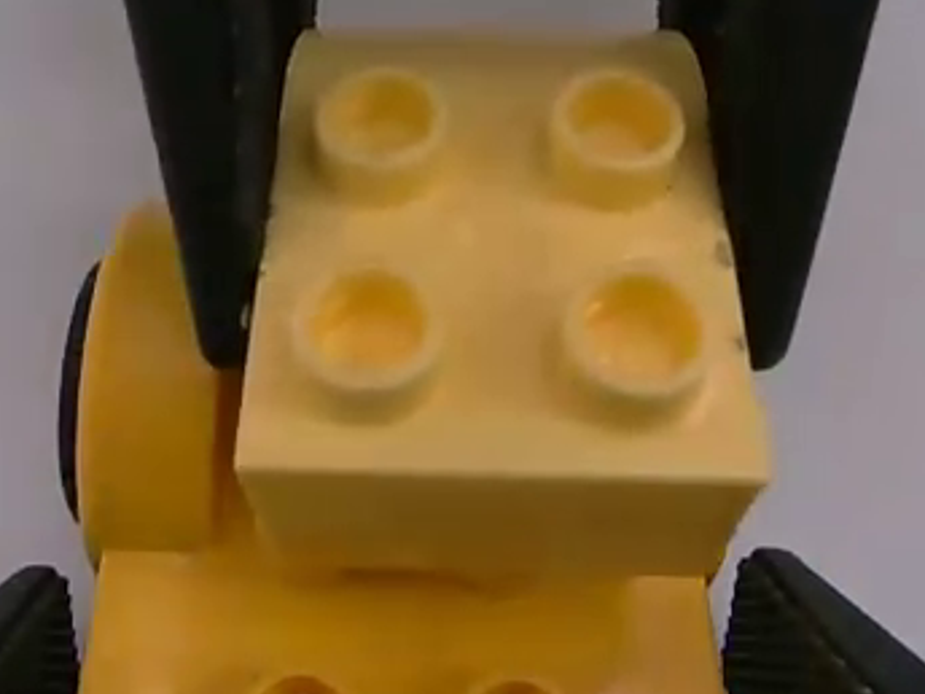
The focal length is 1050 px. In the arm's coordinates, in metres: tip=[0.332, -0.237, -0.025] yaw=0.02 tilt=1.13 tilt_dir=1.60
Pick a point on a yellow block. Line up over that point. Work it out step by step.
Yellow block: at (501, 270)
Where the gripper would land: (402, 619)
Offset right in the picture ≈ 0.008 m
Offset up in the picture ≈ 0.012 m
Picture right, in the arm's axes = (cos(yaw), sin(yaw)) = (cos(0.02), sin(0.02)) = (1.000, 0.020)
Picture up, in the arm's axes = (-sin(yaw), cos(yaw)) = (-0.020, 1.000)
Move = offset right × picture right + offset up × picture up = 0.008 × (1.000, 0.020) + 0.012 × (-0.020, 1.000) = (0.008, 0.012) m
Target = tip + move = (0.332, -0.237) + (0.008, 0.012) = (0.340, -0.225) m
Length of the move = √(0.008² + 0.012²) = 0.014 m
Already lined up (within 0.02 m)? 0.014 < 0.02, so yes
